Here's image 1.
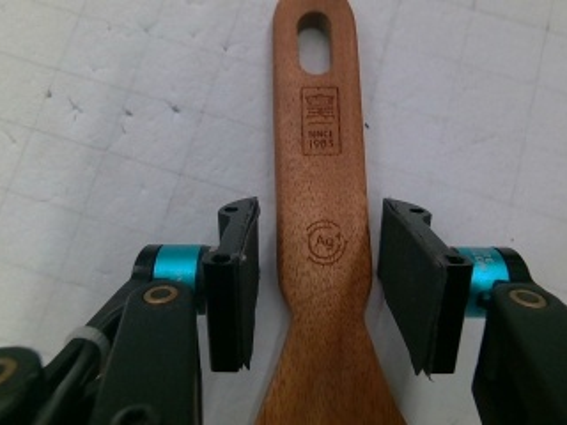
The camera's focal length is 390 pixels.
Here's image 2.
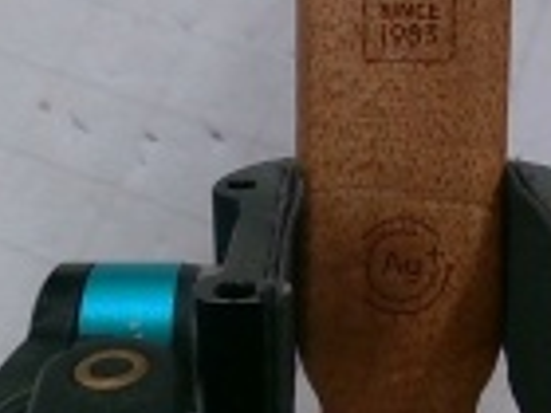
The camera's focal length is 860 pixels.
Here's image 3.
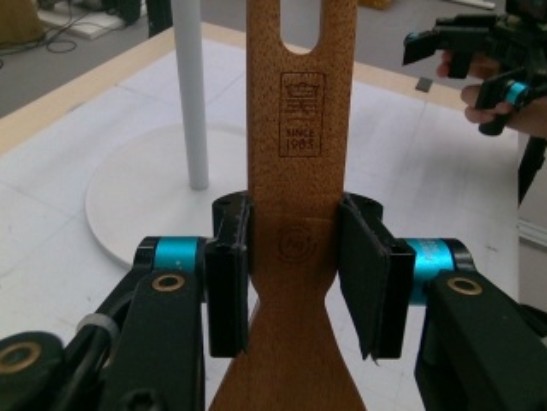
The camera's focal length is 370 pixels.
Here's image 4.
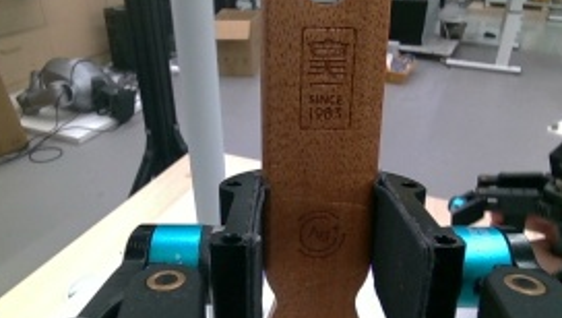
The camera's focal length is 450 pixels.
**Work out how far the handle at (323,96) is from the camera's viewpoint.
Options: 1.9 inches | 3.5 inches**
3.5 inches

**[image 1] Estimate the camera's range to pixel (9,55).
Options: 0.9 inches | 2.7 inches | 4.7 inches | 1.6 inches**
4.7 inches

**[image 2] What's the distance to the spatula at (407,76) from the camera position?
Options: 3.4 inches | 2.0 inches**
3.4 inches

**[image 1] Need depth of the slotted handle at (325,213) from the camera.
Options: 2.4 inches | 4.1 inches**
4.1 inches

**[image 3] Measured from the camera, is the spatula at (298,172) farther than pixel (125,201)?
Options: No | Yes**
No

